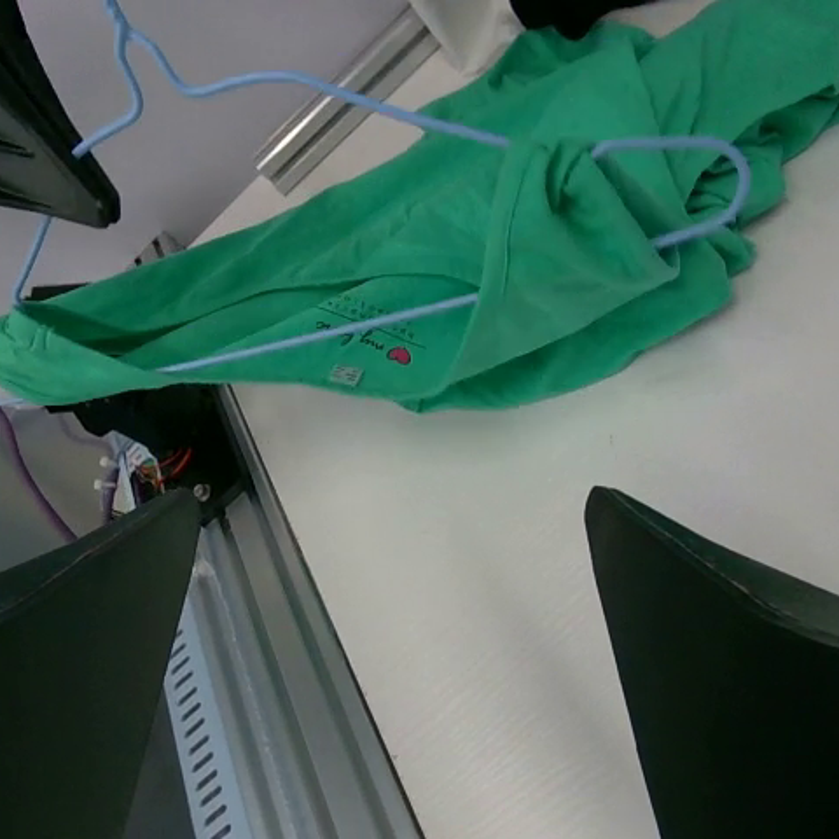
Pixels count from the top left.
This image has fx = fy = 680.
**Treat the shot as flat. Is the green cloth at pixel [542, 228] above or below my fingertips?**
Above.

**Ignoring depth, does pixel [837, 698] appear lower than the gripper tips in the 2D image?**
Yes.

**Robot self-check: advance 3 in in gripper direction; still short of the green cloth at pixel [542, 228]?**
Yes.

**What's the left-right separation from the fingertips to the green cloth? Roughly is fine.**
Right by 3 in.

